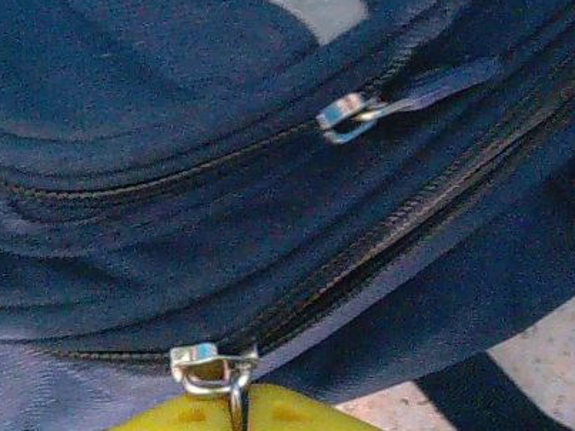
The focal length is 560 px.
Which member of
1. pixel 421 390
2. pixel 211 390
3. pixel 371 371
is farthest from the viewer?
pixel 421 390

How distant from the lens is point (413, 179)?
0.353 feet

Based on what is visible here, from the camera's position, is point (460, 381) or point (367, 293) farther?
point (460, 381)

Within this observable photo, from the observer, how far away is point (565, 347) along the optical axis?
183 millimetres

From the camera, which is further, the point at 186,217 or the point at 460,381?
the point at 460,381

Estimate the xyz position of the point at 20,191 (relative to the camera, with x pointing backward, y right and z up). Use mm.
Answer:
(-89, -44, 4)

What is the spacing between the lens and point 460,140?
11.0 centimetres

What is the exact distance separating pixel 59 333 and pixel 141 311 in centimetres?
1.5

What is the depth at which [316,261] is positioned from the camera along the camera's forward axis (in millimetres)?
103

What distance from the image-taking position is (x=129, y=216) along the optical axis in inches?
3.72

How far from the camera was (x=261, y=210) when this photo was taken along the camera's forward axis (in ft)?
0.329

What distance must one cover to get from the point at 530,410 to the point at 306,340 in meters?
0.103

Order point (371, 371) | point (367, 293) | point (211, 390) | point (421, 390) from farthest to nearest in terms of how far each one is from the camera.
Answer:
point (421, 390)
point (371, 371)
point (367, 293)
point (211, 390)

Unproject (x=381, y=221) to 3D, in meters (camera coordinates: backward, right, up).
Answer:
(-0.106, 0.017, -0.001)

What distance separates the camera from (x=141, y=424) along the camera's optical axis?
0.074 meters

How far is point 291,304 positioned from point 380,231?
21mm

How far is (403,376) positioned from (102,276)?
0.083 metres

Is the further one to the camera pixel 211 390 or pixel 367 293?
pixel 367 293

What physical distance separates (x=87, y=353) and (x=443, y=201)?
0.072 m

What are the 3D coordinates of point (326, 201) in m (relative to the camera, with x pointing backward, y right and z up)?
(-0.102, 0.007, 0.002)

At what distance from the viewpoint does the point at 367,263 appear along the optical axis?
0.361 feet

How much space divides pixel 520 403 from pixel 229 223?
0.126 m

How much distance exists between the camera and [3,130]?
0.275 ft
